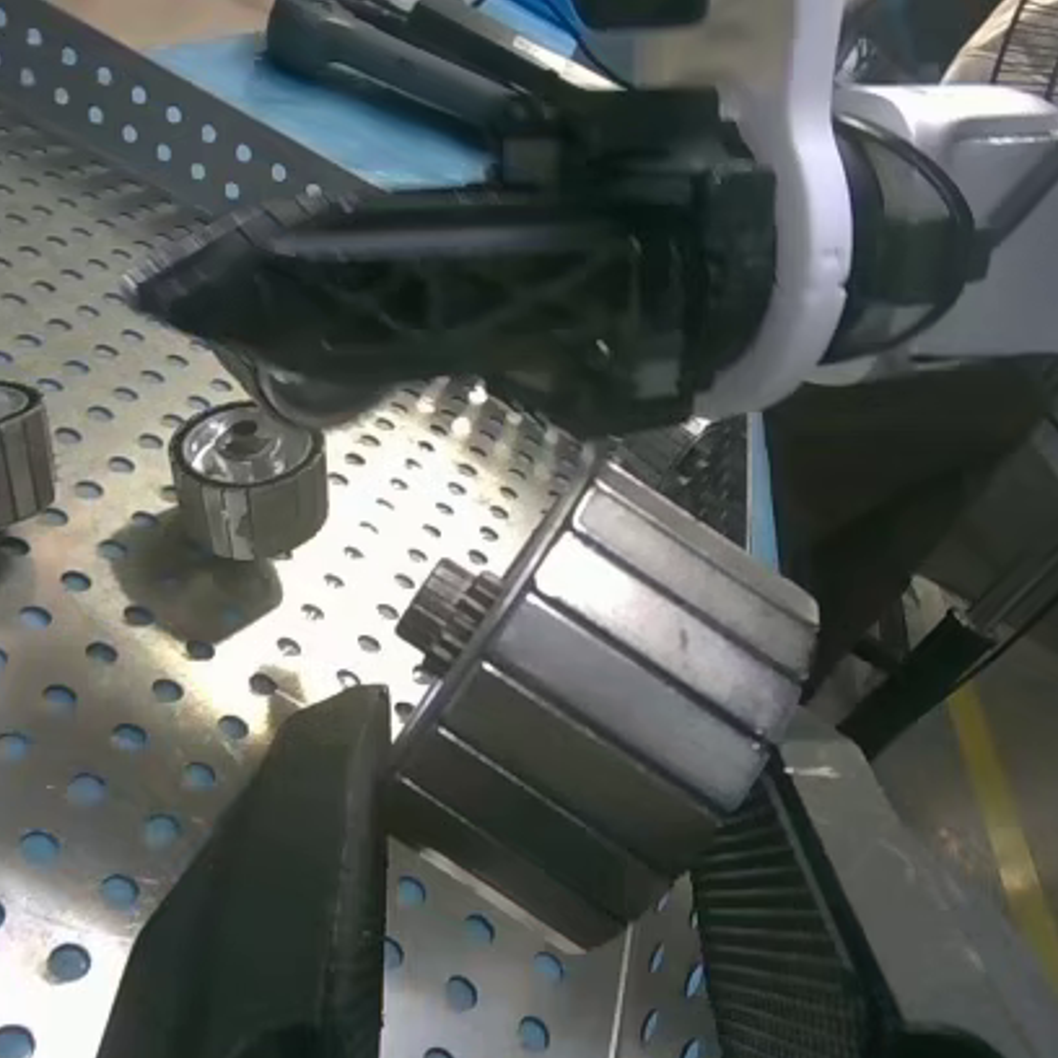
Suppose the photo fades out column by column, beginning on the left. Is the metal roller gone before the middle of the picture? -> Yes.
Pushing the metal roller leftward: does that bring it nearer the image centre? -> No.
